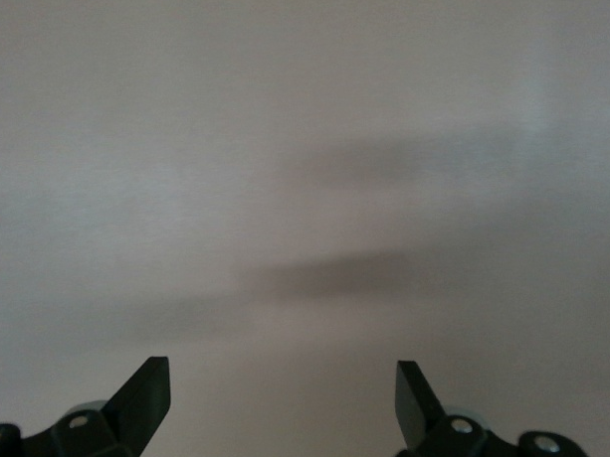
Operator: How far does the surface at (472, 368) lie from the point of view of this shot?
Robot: The camera is separated from the surface at (472, 368) by 0.301 metres.
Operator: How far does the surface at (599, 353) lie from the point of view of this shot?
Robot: The camera is separated from the surface at (599, 353) by 0.303 metres.
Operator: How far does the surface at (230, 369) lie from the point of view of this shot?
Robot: The camera is separated from the surface at (230, 369) by 0.294 metres.
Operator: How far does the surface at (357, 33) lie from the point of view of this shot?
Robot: The camera is separated from the surface at (357, 33) by 0.268 metres.
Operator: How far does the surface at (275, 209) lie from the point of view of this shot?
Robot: The camera is separated from the surface at (275, 209) by 0.280 metres.
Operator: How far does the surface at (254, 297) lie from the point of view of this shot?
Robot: The camera is separated from the surface at (254, 297) by 0.288 metres.
